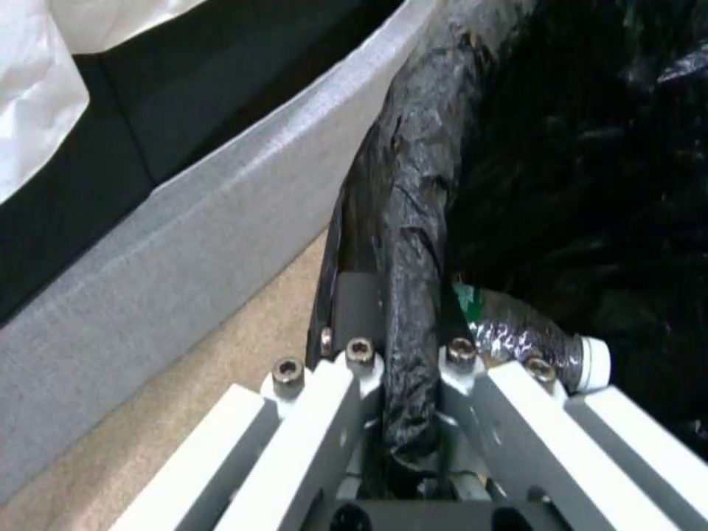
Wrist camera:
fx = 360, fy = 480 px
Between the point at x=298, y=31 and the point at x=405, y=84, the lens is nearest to the point at x=405, y=84.
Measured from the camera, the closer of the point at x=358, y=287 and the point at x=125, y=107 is the point at x=358, y=287.
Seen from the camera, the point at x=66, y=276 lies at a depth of 33.9 cm.
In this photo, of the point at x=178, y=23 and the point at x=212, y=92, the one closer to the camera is the point at x=178, y=23.
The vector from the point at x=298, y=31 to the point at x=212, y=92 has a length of 12.5 cm.
